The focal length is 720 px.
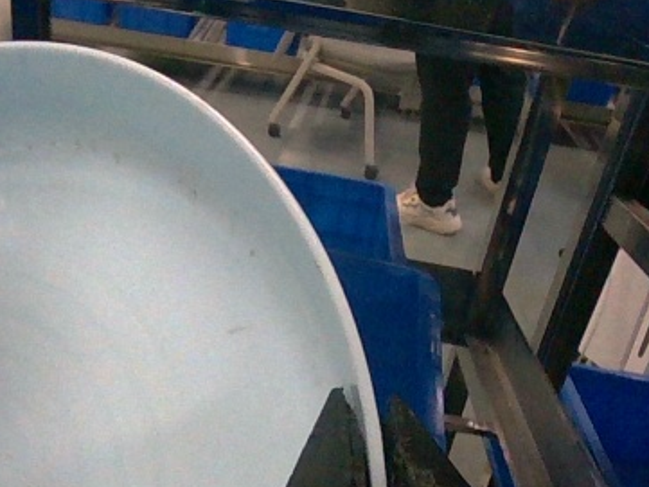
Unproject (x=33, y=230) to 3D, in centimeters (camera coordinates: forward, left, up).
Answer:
(13.7, 5.6, 0.2)

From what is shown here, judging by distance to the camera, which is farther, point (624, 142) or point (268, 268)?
point (624, 142)

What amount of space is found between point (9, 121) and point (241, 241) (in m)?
0.057

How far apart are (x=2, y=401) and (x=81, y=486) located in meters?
0.024

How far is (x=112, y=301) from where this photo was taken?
5.04 inches

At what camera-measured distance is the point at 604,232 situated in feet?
3.043

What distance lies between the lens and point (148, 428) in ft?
0.387

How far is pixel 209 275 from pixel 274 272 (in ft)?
0.046

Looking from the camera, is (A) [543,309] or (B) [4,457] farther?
(A) [543,309]

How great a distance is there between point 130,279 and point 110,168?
0.84 inches

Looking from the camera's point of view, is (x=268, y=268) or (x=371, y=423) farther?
(x=268, y=268)

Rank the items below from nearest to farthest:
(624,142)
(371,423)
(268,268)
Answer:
(371,423) < (268,268) < (624,142)

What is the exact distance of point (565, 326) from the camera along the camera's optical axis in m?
0.972

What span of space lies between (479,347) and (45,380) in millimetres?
882

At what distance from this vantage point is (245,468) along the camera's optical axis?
0.355 feet

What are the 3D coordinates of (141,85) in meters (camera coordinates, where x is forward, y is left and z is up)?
(0.119, 0.031, 0.026)

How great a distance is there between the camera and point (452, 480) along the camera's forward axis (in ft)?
0.263

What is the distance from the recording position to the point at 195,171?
0.120 meters

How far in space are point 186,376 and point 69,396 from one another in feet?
0.077

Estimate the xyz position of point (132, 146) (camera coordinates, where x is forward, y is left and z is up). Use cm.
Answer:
(12.8, 3.5, 1.7)

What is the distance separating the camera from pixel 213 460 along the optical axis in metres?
0.111

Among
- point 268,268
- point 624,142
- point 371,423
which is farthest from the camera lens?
point 624,142

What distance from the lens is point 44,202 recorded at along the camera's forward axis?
0.137 metres
